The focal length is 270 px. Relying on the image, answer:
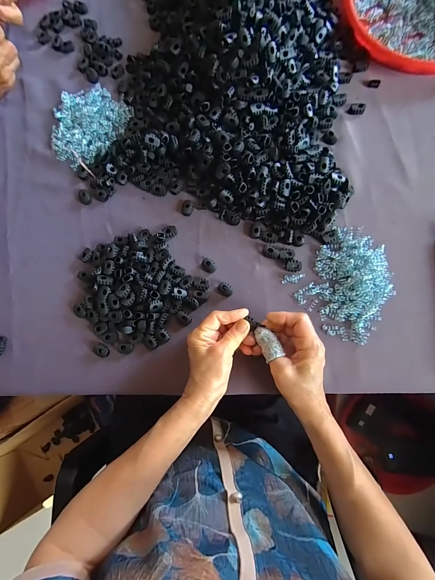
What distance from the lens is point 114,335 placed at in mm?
368

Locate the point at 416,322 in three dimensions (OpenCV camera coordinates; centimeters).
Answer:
(26.3, 4.6, 37.0)

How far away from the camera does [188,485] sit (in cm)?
29.3

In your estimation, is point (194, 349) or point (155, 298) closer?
point (194, 349)

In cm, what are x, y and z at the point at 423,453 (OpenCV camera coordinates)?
(48.7, 39.1, 63.8)

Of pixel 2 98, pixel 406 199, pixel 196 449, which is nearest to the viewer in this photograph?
pixel 196 449

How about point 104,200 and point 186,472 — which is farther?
point 104,200

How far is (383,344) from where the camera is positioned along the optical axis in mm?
365

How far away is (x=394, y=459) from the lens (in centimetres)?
63.4

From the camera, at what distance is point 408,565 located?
0.850ft

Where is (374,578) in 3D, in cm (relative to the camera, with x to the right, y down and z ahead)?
(16.2, 29.9, 26.3)

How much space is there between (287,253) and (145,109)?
32.1 cm

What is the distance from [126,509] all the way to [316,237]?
0.409 meters

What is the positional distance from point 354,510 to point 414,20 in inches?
27.39

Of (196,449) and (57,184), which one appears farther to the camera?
(57,184)

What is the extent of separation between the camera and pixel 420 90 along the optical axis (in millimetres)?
450

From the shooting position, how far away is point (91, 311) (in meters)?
0.375

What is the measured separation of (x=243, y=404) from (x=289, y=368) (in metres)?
0.195

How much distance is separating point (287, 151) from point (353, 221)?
137 millimetres

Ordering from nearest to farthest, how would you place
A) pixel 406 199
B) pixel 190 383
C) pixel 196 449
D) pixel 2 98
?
pixel 190 383 < pixel 196 449 < pixel 406 199 < pixel 2 98

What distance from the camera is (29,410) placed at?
0.662 m

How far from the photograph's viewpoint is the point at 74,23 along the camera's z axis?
0.497 metres

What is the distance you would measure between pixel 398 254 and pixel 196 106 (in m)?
0.358
